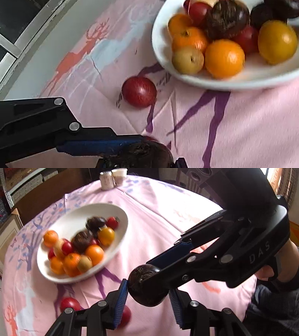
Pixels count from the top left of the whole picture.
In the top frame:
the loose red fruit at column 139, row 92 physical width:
0.040 metres
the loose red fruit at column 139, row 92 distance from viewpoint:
0.246 metres
